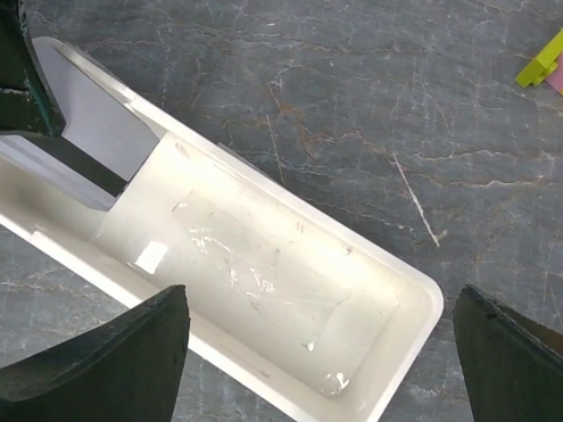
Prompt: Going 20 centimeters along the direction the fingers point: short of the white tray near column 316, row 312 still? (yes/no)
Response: No.

